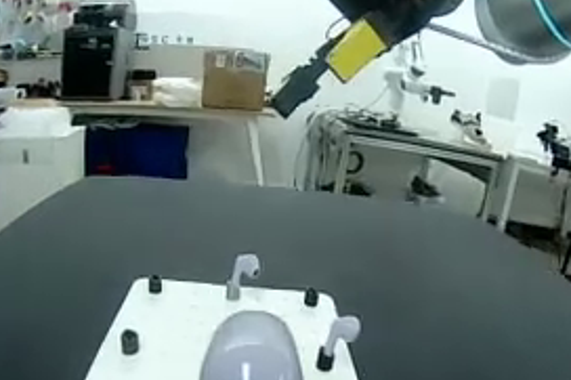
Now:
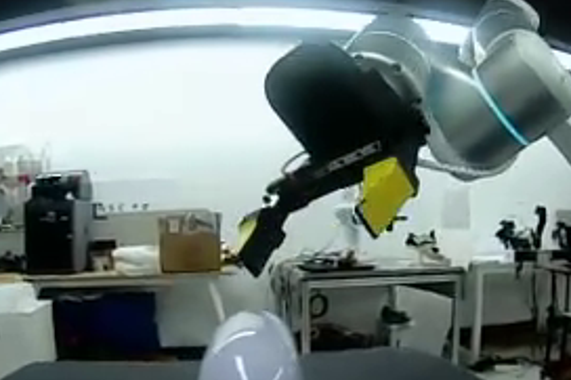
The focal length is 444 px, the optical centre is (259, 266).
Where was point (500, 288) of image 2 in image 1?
[532, 188]
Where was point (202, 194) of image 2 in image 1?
[253, 32]
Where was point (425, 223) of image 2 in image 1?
[472, 103]
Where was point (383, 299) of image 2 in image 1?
[416, 168]
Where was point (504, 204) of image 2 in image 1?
[552, 107]
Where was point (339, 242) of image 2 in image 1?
[383, 103]
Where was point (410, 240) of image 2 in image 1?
[455, 116]
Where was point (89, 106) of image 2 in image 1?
out of view
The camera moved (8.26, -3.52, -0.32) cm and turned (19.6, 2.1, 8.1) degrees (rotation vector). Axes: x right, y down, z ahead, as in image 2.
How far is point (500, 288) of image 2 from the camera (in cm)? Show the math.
Match in image 1: (532, 188)
Lens distortion: too large to triangulate
Depth by eye ~ 321.9 cm
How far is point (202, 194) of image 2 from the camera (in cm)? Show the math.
Match in image 1: (253, 32)
Lens distortion: too large to triangulate
Depth by eye ~ 306.9 cm
